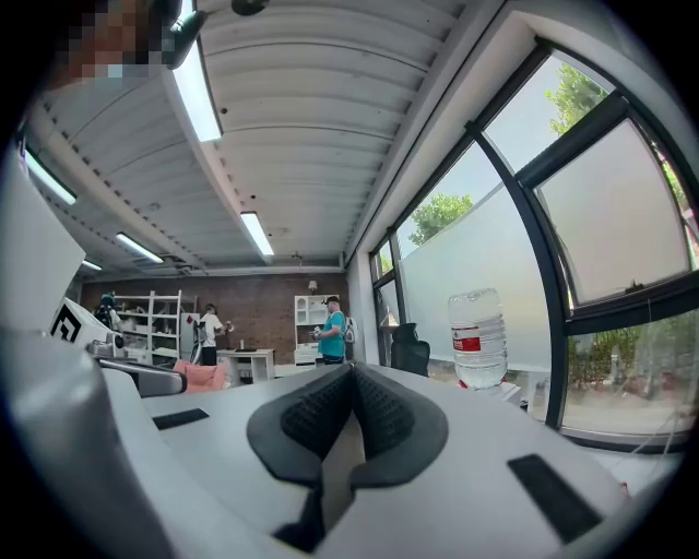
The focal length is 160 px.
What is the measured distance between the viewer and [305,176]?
1873 millimetres

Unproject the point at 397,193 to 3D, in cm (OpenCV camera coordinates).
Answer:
(56.9, -107.1, 186.2)

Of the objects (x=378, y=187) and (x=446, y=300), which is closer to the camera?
(x=446, y=300)

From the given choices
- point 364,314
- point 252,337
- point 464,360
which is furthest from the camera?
point 252,337

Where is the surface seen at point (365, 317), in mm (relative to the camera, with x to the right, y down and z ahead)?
(291, 750, 3285)

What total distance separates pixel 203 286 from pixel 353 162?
15.995 feet

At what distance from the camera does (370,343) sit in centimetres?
319.5

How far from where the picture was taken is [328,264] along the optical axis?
14.570 feet

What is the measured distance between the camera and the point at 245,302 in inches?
152.47

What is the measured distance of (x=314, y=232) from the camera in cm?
317.6

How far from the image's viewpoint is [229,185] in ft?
5.583

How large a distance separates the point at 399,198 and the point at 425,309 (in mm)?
1448

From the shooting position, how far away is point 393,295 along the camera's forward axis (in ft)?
9.244

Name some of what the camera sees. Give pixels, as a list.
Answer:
- clothing (332, 332)

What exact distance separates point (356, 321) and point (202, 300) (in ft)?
13.938

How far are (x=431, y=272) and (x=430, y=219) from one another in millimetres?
612

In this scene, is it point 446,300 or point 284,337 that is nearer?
point 446,300

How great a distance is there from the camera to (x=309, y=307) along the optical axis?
406.9 cm
